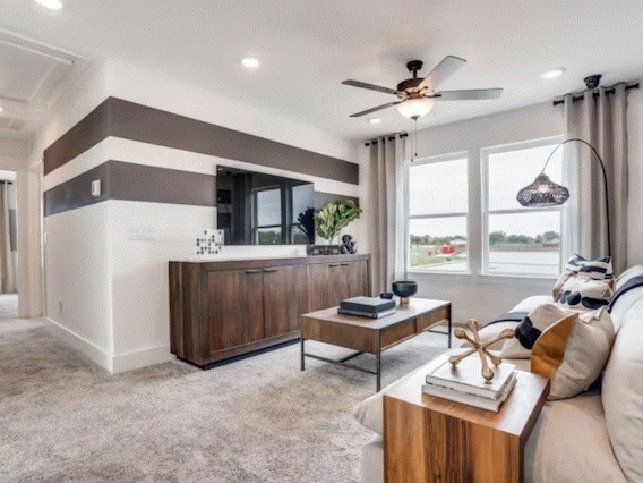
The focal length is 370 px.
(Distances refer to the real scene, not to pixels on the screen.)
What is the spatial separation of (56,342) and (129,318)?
1538 millimetres

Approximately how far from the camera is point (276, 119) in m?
4.51

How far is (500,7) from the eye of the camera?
251 centimetres

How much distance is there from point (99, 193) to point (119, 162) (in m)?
0.35

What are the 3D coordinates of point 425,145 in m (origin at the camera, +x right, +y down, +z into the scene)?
(1.43, -1.33, 5.12)

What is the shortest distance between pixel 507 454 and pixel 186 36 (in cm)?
314

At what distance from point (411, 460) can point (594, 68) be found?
3921mm

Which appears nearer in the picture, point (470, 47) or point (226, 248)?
point (470, 47)

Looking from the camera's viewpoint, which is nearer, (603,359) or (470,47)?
(603,359)

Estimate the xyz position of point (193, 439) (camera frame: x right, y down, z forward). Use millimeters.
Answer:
(-716, 1098, 2021)

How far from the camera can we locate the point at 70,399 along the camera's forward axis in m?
2.52

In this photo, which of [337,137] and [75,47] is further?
[337,137]

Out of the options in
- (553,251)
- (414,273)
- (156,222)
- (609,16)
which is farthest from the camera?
(414,273)

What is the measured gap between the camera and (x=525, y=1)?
2449mm

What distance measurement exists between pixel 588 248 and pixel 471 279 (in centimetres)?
130

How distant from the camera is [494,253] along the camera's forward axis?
15.4 ft

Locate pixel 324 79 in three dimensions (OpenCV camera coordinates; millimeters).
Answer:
(24, -1575, 3584)

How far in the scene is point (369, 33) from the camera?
2.78 metres

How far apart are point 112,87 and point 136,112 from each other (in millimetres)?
254

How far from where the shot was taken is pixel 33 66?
10.5ft

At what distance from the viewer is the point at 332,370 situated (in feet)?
10.1

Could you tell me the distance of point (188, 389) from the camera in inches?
107

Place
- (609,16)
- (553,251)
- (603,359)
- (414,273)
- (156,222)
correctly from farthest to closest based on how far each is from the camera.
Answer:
(414,273) > (553,251) > (156,222) > (609,16) > (603,359)
